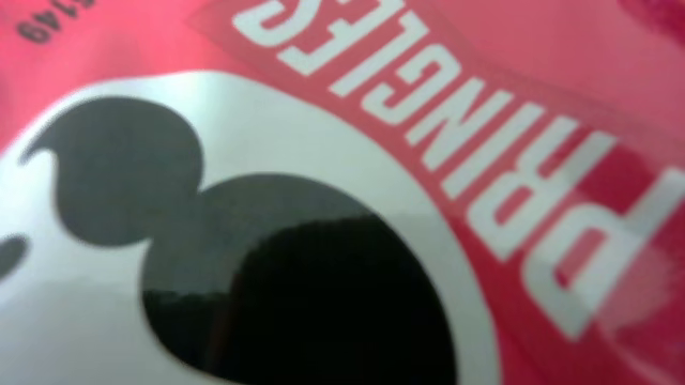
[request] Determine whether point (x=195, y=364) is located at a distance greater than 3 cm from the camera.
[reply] Yes
